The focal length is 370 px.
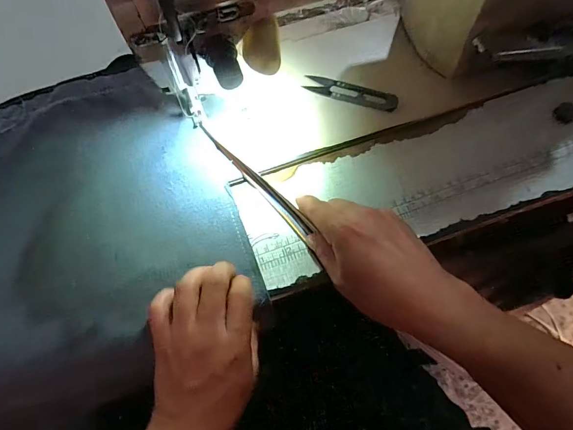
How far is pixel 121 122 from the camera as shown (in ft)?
1.24

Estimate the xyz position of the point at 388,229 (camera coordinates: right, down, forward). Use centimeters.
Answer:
(7.7, 1.0, 28.3)

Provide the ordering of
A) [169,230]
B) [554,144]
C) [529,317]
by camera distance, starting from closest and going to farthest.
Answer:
[169,230]
[554,144]
[529,317]

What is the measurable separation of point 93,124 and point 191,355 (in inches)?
9.91

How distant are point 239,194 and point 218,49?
13.8 cm

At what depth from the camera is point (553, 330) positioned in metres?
1.03

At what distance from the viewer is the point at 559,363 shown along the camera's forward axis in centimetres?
26.5

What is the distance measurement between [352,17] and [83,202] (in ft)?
1.21

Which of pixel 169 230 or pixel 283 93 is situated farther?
pixel 283 93

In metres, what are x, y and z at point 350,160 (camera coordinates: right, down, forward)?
(0.064, -0.055, 0.373)

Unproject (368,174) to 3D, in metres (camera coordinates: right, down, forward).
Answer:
(0.082, -0.040, 0.370)

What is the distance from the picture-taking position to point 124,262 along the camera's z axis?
331 millimetres

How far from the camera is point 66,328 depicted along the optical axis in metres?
0.30

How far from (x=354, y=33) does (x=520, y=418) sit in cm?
40.6

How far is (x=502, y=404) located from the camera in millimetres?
291

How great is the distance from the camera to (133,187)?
1.178ft

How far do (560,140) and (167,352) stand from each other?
1.410 ft

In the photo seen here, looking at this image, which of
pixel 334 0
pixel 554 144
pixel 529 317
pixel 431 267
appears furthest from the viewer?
pixel 529 317

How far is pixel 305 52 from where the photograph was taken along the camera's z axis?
0.42 meters

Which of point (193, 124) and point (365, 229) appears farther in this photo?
point (193, 124)

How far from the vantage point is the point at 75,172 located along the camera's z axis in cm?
35.5

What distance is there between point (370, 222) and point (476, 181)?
0.15m

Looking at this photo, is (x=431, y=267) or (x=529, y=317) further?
(x=529, y=317)
